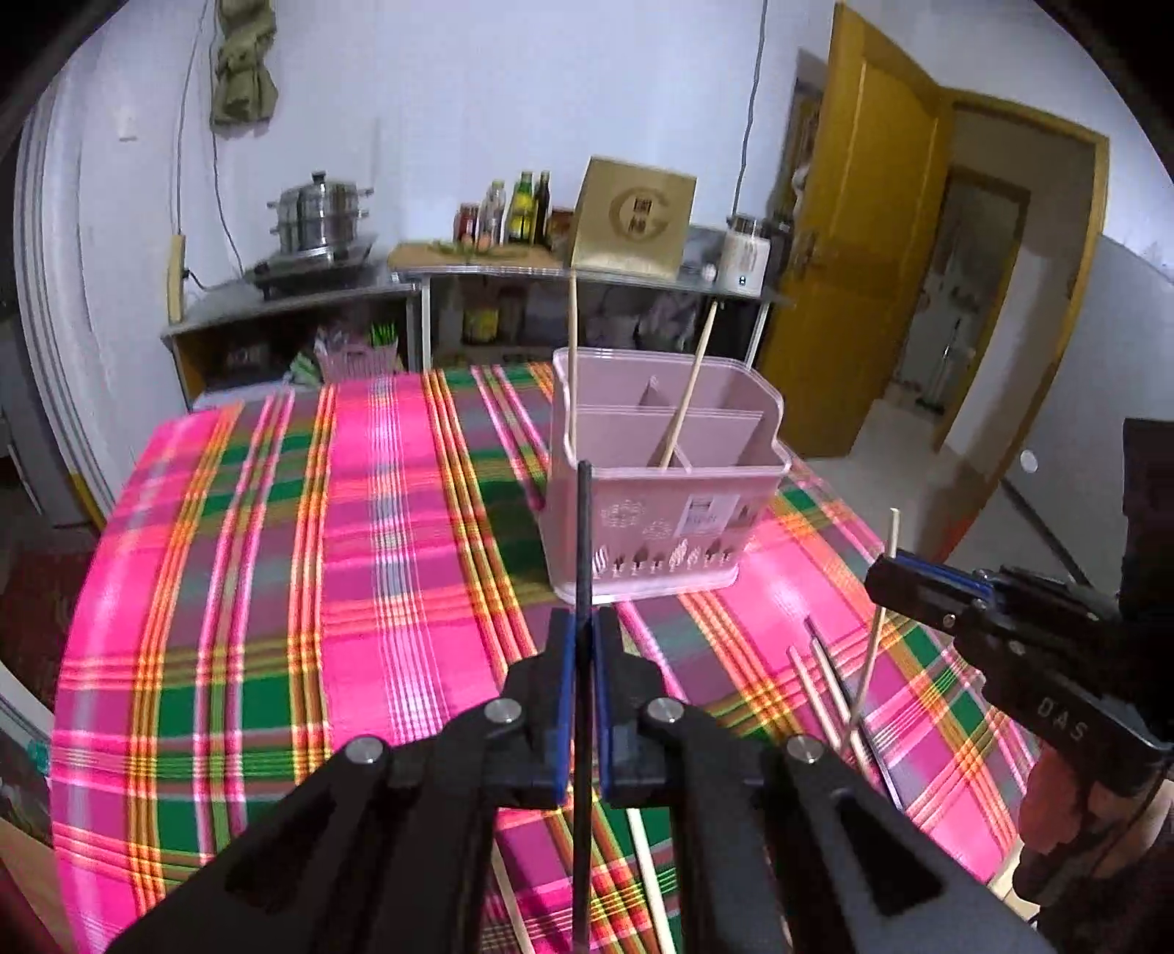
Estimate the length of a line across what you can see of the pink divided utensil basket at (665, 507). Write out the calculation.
Real size ≈ 17.2 cm
Edge pixels: (657, 596), (673, 355)
Apparent size = sqrt((673 - 657)^2 + (596 - 355)^2) = 242 px
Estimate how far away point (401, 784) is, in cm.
5.9
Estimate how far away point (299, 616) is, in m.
0.255
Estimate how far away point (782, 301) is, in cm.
122.7
